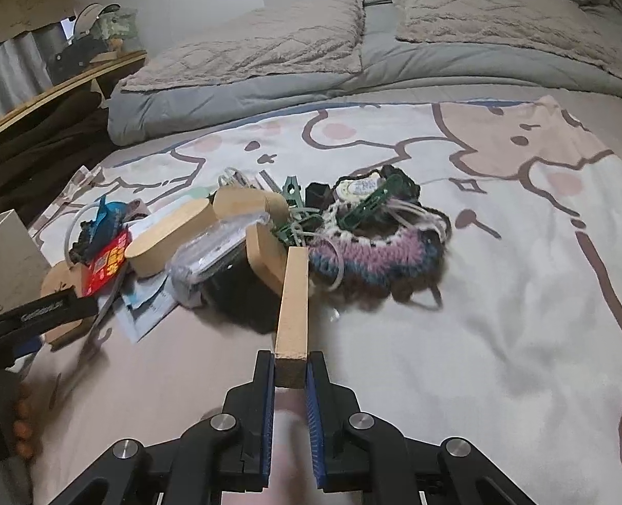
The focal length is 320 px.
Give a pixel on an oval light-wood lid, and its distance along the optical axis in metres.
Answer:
[171,245], 0.243 metres

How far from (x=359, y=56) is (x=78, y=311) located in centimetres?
74.6

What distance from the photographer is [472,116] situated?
0.369m

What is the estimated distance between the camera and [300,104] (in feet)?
2.301

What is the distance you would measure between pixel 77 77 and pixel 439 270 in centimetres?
118.9

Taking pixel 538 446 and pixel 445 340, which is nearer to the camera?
pixel 538 446

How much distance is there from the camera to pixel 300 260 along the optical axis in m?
0.177

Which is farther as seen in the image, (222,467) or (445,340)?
(445,340)

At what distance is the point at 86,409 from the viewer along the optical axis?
0.524ft

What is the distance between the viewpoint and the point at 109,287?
23.9 cm

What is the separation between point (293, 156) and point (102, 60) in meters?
1.102

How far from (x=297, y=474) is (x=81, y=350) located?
21.5 cm

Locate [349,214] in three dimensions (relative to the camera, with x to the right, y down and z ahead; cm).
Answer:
(2.6, -2.5, 20.9)

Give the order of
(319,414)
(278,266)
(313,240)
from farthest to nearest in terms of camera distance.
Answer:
(313,240) → (278,266) → (319,414)

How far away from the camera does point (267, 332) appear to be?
18.8 cm

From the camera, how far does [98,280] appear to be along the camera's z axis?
0.788 feet

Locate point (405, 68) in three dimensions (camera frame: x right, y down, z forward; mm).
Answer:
(225, -434, 630)

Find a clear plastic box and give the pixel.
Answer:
(215, 250)

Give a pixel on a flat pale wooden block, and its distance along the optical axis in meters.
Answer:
(293, 307), 0.140 meters

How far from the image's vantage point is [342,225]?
208 mm
